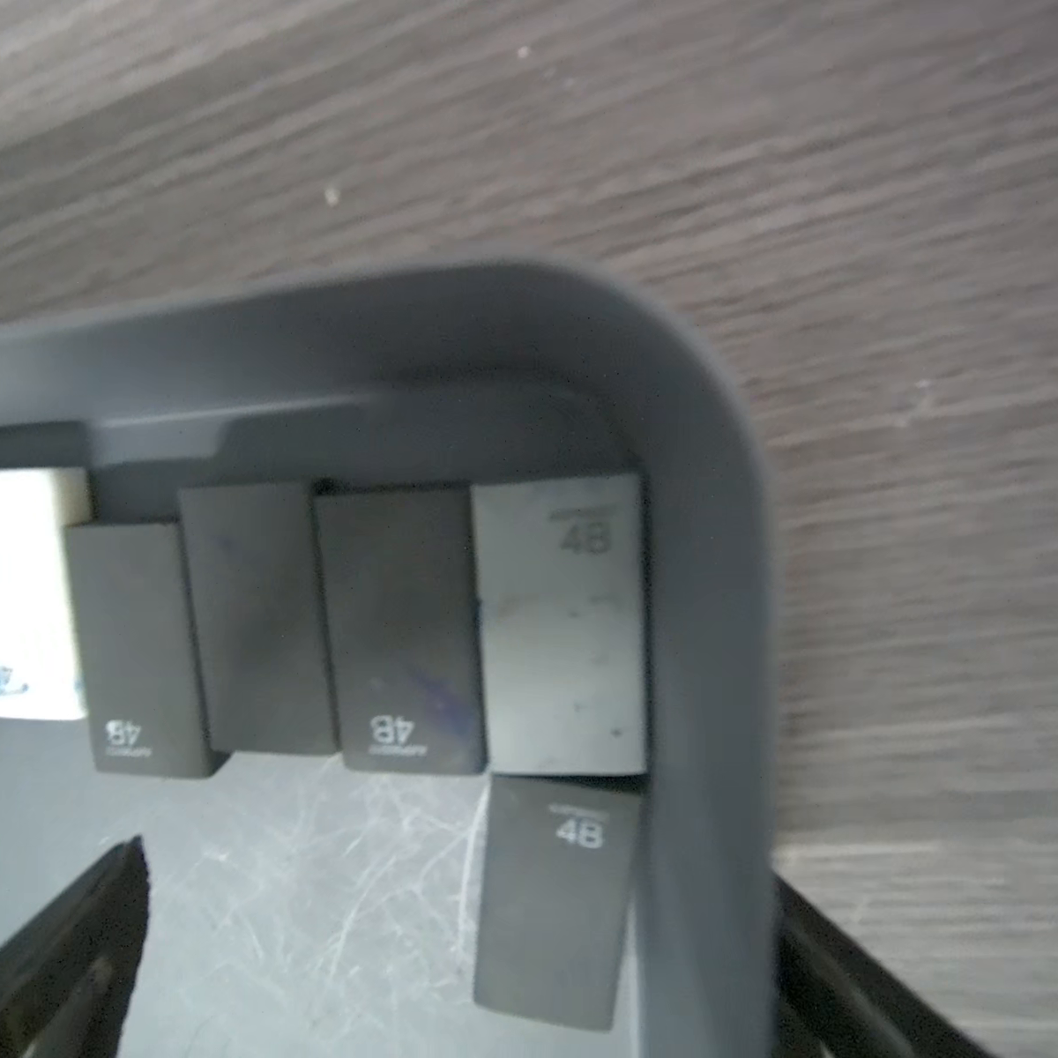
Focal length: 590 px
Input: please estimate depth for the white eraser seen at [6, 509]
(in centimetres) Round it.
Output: 11 cm
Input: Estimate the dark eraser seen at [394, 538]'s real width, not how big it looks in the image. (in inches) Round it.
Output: 1 in
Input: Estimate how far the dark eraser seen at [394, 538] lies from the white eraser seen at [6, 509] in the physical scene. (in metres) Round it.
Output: 0.08 m
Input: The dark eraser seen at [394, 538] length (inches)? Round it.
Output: 2 in
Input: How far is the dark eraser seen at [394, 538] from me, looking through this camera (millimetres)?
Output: 97 mm
